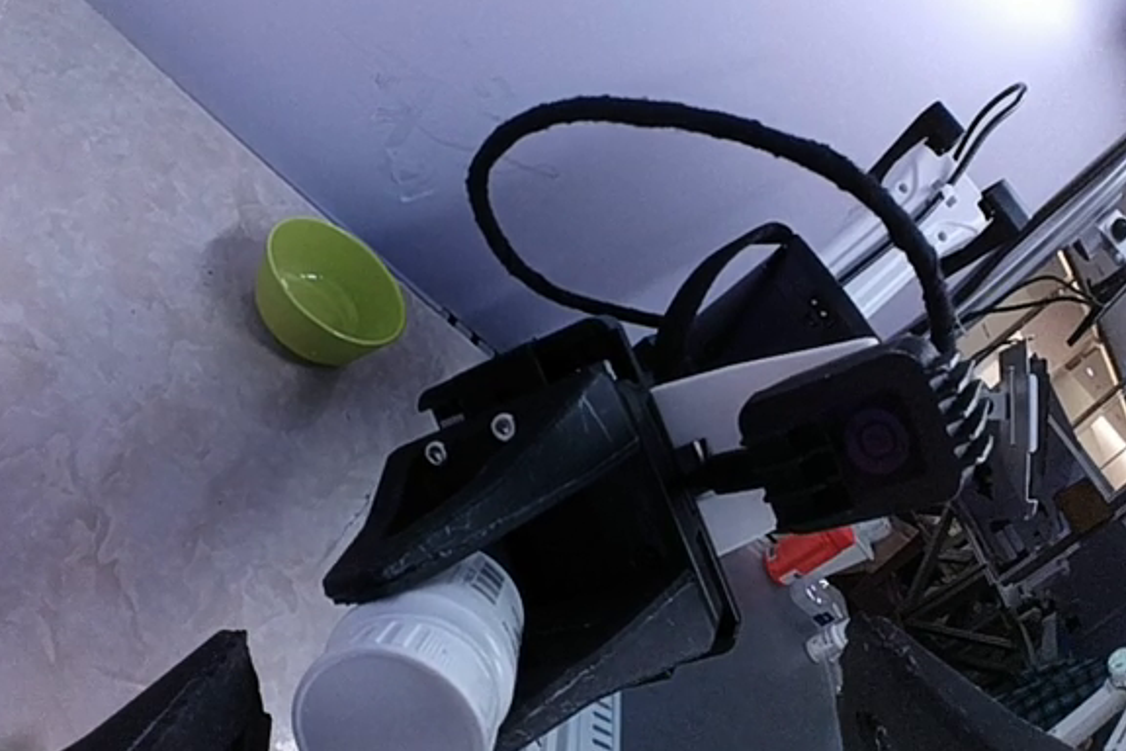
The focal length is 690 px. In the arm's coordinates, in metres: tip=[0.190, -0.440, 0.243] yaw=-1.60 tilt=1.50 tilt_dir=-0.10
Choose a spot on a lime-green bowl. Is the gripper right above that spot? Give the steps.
Lime-green bowl: at (329, 298)
Spot straight below the gripper: (509, 693)
Gap right in the picture: about -0.017 m
Gap up in the picture: about 0.377 m
Picture right, in the arm's axes = (cos(yaw), sin(yaw)) = (cos(-1.60), sin(-1.60)) = (-0.029, -1.000)
Picture up, in the arm's axes = (-sin(yaw), cos(yaw)) = (1.000, -0.029)
Move = gap right * picture right + gap up * picture up = -0.017 * (-0.029, -1.000) + 0.377 * (1.000, -0.029) = (0.377, 0.006) m
Target = tip + move = (0.190, -0.440) + (0.377, 0.006) = (0.567, -0.434) m
Length of the move = sqrt(0.377^2 + 0.006^2) = 0.377 m
Lined up (within 0.02 m)? 0.377 >= 0.02, so no
